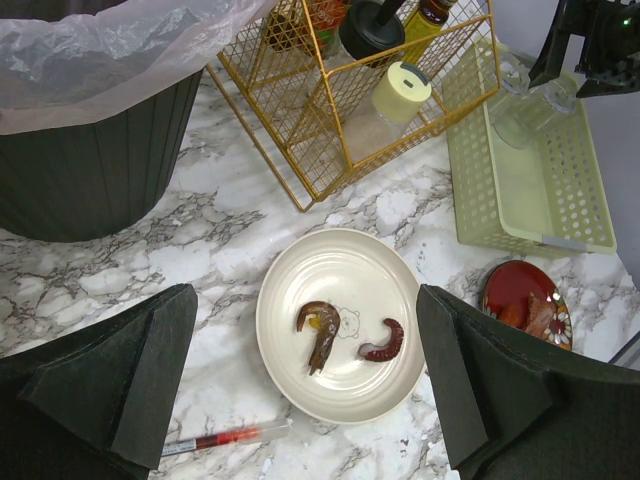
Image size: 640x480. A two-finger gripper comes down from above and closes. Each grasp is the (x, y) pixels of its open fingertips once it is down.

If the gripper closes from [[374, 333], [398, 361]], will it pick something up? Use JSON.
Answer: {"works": true}

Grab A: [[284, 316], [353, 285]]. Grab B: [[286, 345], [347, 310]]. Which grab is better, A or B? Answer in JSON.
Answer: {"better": "B", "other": "slips"}

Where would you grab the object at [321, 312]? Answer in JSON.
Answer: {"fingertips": [[286, 311], [342, 346]]}

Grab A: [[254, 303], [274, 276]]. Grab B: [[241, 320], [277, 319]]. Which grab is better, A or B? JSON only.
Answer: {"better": "B", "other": "too_narrow"}

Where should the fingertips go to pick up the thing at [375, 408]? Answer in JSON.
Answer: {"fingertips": [[247, 287], [280, 292]]}

